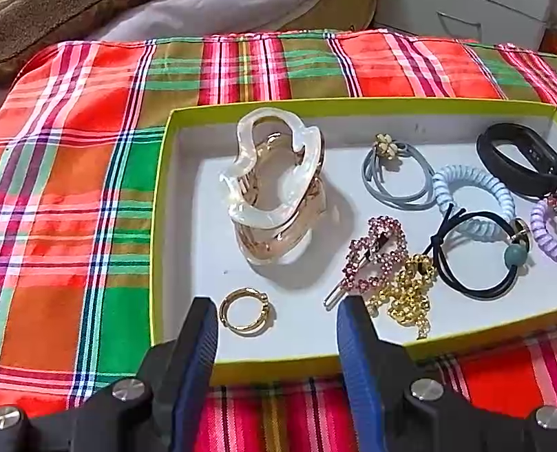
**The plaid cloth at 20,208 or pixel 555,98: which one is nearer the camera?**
plaid cloth at 20,208

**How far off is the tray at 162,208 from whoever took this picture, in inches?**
7.7

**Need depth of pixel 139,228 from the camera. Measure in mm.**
221

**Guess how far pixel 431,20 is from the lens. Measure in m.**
0.830

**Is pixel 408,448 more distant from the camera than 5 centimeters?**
Yep

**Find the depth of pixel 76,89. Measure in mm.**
295

